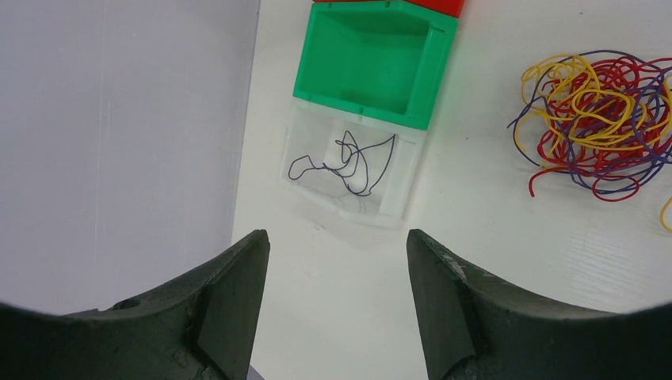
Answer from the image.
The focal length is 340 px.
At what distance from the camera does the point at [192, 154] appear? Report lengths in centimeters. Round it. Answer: around 64 centimeters
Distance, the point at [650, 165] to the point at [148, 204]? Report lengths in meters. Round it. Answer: around 0.68 meters
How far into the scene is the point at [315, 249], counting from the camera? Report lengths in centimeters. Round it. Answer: around 55 centimeters
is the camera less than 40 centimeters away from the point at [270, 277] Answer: no
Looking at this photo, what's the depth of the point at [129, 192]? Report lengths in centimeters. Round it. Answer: around 58 centimeters
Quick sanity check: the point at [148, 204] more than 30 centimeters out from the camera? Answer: yes
